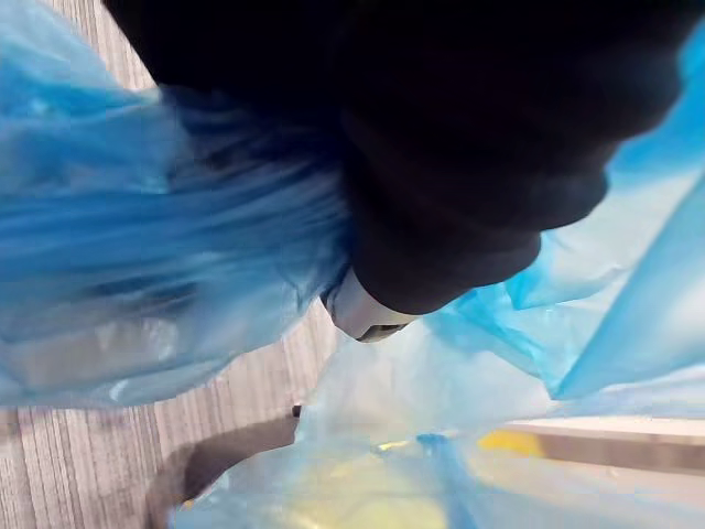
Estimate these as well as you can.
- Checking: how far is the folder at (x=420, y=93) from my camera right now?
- This photo doesn't show any folder.
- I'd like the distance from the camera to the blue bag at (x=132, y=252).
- The estimated depth of the blue bag at (x=132, y=252) from the camera is 9.6 cm.
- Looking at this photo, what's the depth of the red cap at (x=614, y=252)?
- I can't see the red cap here.
